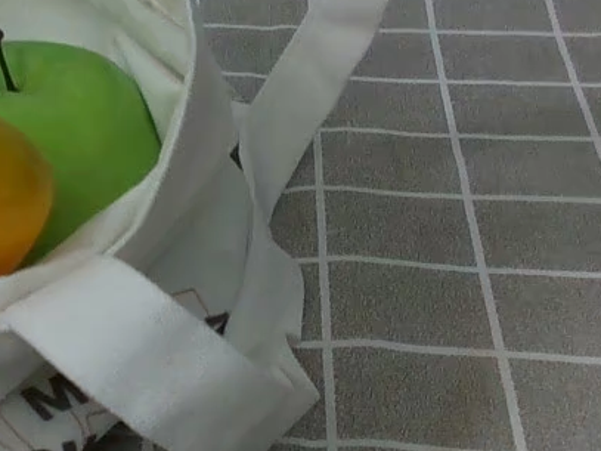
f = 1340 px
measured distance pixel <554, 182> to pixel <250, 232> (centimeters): 12.9
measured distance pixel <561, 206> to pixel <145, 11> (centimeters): 17.6
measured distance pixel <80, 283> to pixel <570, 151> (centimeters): 26.1
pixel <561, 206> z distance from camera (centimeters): 45.7
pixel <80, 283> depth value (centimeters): 26.7
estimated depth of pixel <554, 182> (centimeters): 46.9
